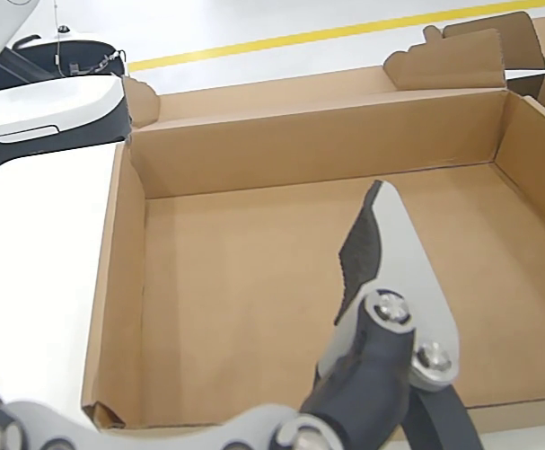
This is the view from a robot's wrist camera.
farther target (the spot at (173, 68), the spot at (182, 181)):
spot at (173, 68)
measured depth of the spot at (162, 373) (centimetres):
27.6
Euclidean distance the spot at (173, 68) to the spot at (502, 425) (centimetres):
197.3
